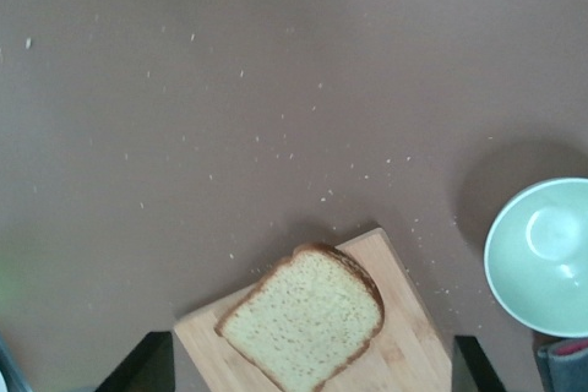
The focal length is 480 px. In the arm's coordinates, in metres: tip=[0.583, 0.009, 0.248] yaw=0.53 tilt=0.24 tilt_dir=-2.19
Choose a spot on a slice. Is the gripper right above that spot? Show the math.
Slice: pixel (311, 317)
Going straight down, the gripper lands at: (396, 181)
Gap right in the image ≈ -0.070 m
Gap up in the image ≈ -0.117 m
Image right, in the arm's axes = (cos(yaw), sin(yaw)) = (cos(0.53), sin(0.53)) = (0.863, 0.506)
Image up, in the arm's axes = (-sin(yaw), cos(yaw)) = (-0.506, 0.863)
Move = gap right × image right + gap up × image up = -0.070 × (0.863, 0.506) + (-0.117) × (-0.506, 0.863) = (-0.001, -0.136) m
Goal = tip + move = (0.583, 0.009) + (-0.001, -0.136) = (0.582, -0.127) m
Distance to move = √((-0.001)² + (-0.136)²) = 0.136 m
Lined up (within 0.02 m)? 0.136 ≥ 0.02, so no
